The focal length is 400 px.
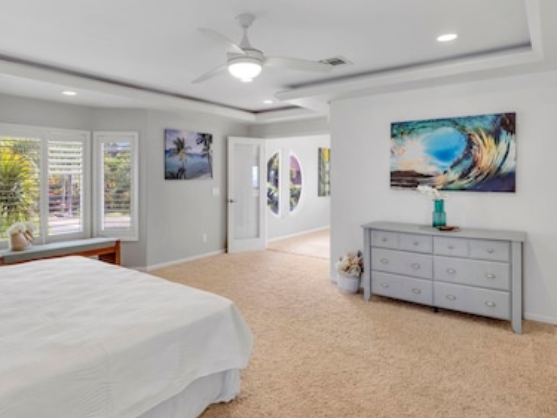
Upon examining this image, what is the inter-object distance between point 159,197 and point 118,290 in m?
3.33

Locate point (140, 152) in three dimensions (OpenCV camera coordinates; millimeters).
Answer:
(-1963, -802, 5373)

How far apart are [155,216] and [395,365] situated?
3752mm

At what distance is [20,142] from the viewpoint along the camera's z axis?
14.6 ft

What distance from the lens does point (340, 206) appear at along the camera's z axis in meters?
5.01

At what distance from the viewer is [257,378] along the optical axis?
277 centimetres

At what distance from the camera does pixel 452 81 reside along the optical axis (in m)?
4.08

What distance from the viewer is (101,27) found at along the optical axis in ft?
8.86

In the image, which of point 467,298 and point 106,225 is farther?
point 106,225

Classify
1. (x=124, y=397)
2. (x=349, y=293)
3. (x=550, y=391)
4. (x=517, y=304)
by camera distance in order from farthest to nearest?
(x=349, y=293)
(x=517, y=304)
(x=550, y=391)
(x=124, y=397)

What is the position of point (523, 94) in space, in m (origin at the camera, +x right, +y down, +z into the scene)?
(2.26, -1.09, 3.93)

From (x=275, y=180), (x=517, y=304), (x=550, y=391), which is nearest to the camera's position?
(x=550, y=391)

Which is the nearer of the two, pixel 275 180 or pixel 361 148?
pixel 361 148

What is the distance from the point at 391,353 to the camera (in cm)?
324

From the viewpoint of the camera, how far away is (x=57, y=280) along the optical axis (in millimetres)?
2616

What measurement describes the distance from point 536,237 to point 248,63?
125 inches

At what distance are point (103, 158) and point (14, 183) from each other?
1178 mm

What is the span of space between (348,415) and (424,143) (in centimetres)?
295

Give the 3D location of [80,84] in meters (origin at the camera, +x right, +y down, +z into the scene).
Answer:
(-2.13, -1.34, 3.97)

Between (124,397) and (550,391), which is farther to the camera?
(550,391)

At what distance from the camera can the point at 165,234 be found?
5.75 meters

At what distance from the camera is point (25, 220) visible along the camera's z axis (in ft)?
14.9

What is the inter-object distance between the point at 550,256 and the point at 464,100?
165cm
